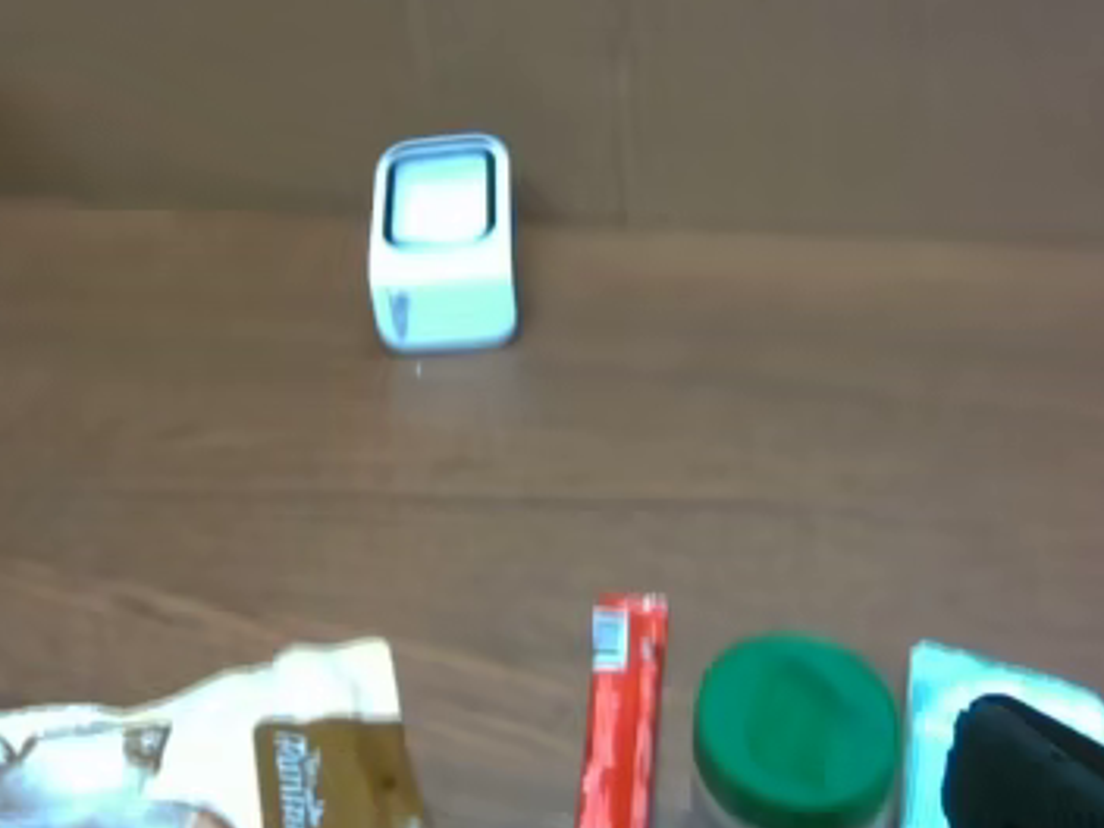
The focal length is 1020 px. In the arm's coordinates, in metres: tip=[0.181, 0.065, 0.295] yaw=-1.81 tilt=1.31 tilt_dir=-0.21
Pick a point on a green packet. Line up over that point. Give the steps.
Green packet: at (936, 688)
Spot straight below the gripper: below the image
Error right in the image: about 0.151 m
Error up in the image: about 0.184 m
Image right, in the arm's axes = (cos(yaw), sin(yaw)) = (cos(-1.81), sin(-1.81)) = (-0.237, -0.972)
Image up, in the arm's axes = (-sin(yaw), cos(yaw)) = (0.972, -0.237)
Move = error right * image right + error up * image up = 0.151 * (-0.237, -0.972) + 0.184 * (0.972, -0.237) = (0.143, -0.190) m
Target = tip + move = (0.181, 0.065) + (0.143, -0.190) = (0.324, -0.125) m
Distance to move = sqrt(0.143^2 + (-0.190)^2) = 0.238 m
Lined up before the move (within 0.02 m)? 0.238 >= 0.02, so no
